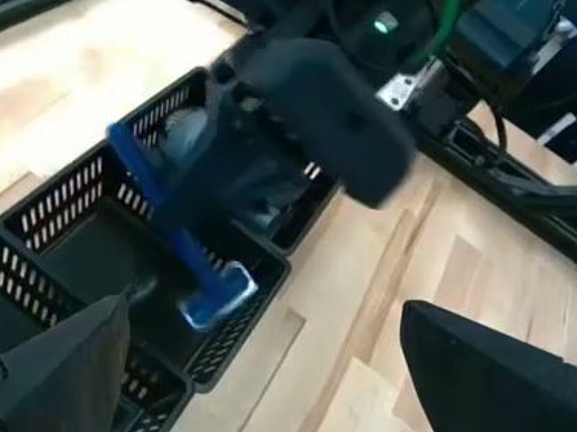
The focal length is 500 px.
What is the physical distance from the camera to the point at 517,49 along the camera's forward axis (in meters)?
0.47

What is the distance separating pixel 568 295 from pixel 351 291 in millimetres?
265

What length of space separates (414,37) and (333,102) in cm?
8.8

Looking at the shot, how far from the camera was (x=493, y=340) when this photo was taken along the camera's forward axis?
8.8cm

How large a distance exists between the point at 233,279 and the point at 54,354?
0.819ft

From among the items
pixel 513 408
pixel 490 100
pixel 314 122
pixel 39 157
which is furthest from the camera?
pixel 490 100

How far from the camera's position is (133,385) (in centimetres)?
28.6

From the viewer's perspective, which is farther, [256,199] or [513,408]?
[256,199]

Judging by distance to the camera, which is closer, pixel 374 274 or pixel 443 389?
pixel 443 389

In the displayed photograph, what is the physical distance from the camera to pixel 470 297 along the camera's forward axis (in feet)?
1.60

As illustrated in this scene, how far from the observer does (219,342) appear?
0.33 metres

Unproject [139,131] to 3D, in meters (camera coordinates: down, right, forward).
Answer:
(-0.065, -0.114, 0.371)

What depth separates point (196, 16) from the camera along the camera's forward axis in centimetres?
58.2

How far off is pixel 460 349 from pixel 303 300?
0.32 m

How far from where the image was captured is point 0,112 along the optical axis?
381 millimetres

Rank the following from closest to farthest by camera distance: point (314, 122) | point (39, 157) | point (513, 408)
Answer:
1. point (513, 408)
2. point (314, 122)
3. point (39, 157)

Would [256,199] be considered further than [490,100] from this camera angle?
No

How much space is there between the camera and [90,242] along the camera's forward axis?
345mm

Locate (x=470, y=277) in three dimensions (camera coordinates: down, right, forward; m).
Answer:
(0.060, 0.172, 0.505)

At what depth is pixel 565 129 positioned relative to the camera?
33.11 inches

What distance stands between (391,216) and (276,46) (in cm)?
35.2

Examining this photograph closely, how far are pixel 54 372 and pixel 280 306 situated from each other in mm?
333

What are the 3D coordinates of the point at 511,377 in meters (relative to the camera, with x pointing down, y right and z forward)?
(0.024, 0.032, 0.077)
